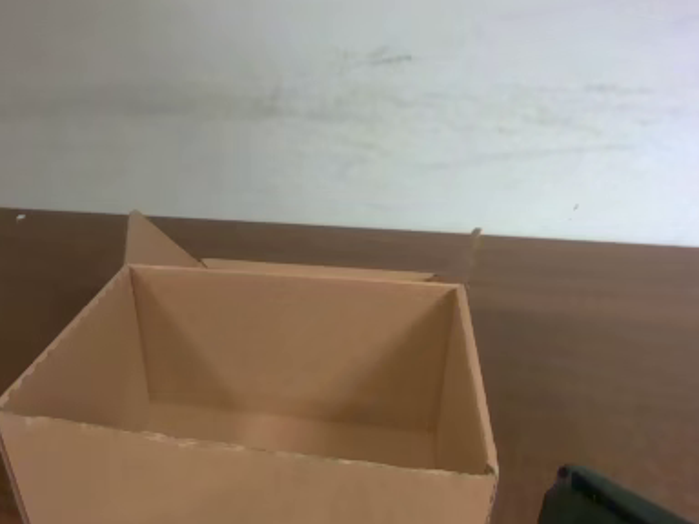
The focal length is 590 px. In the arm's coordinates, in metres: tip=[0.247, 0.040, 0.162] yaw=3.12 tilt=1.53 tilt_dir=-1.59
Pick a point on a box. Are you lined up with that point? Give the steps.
Box: at (243, 430)
Where the gripper would land if it went straight down: below the picture
Error right in the picture ≈ -0.023 m
Error up in the picture ≈ 0.213 m
Picture right, in the arm's axes = (cos(yaw), sin(yaw)) = (cos(3.12), sin(3.12)) = (-1.000, 0.022)
Picture up, in the arm's axes = (-sin(yaw), cos(yaw)) = (-0.022, -1.000)
Move = error right × picture right + error up × picture up = -0.023 × (-1.000, 0.022) + 0.213 × (-0.022, -1.000) = (0.018, -0.214) m
Goal = tip + move = (0.247, 0.040) + (0.018, -0.214) = (0.265, -0.174) m
Distance to move = √(0.018² + (-0.214)²) = 0.215 m
Lined up (within 0.02 m)? 0.215 ≥ 0.02, so no
